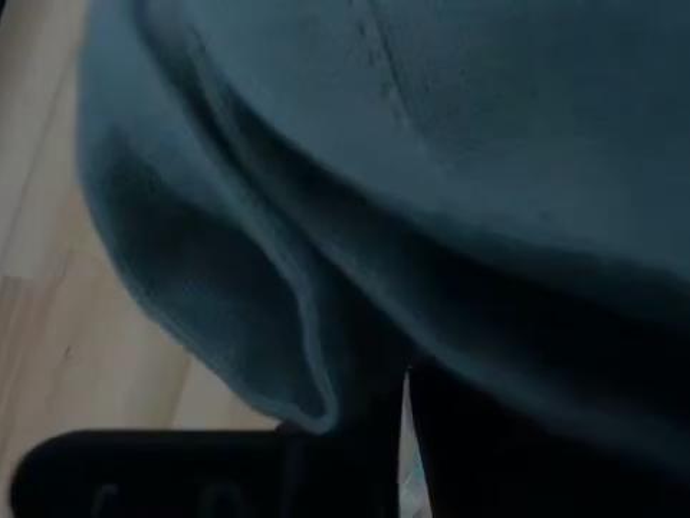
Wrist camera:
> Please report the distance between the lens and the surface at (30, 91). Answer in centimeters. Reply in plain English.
From the viewpoint of this photo, the surface at (30, 91) is 21.6 cm away.
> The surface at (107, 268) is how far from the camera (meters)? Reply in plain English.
The surface at (107, 268) appears at a camera distance of 0.217 m.
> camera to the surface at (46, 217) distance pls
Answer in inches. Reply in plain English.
Measured from the camera, the surface at (46, 217) is 8.5 in away.
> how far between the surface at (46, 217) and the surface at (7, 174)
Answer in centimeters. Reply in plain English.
Measured point to point, the surface at (46, 217) and the surface at (7, 174) are 2.5 cm apart.
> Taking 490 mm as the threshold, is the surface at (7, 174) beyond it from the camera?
no
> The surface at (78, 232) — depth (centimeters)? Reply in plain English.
Relative to the camera, the surface at (78, 232) sits at a depth of 21.7 cm.
